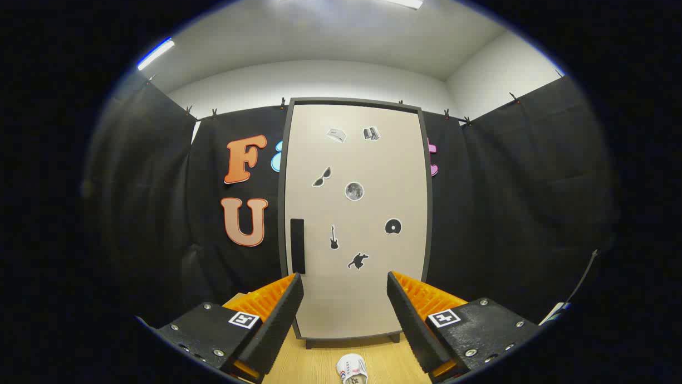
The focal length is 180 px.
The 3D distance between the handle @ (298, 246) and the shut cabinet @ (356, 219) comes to 0.14 m.
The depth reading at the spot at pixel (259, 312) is 0.08 m.
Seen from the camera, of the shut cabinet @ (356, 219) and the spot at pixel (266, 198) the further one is the spot at pixel (266, 198).
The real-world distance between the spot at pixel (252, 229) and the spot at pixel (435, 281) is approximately 1.20 m.
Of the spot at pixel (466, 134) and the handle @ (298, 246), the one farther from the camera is the spot at pixel (466, 134).
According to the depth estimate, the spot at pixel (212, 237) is 0.85 m from the camera.
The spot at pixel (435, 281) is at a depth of 0.97 m.
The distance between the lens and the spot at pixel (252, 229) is 0.88 m.
